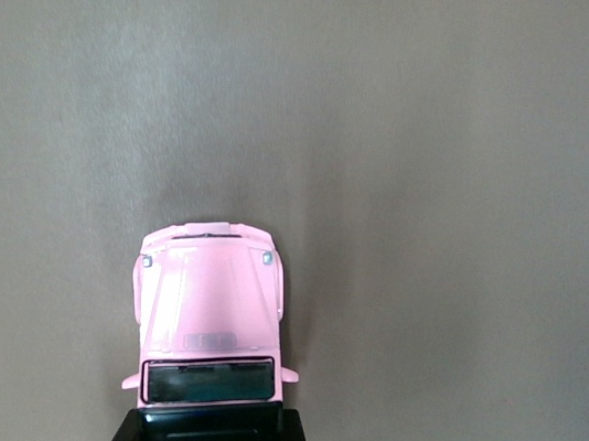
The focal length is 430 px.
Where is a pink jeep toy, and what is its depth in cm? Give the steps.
Pixel: (207, 278)
Endpoints: (202, 223), (210, 402)
Apparent size = sqrt((210 - 202)^2 + (402 - 223)^2) = 179 px
Real size: about 6.1 cm
Depth = focal length * real size / apparent size = 430 * 6.1 / 179 = 14.7 cm
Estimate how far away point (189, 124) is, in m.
0.15
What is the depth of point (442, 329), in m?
0.17
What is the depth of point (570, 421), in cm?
17.4
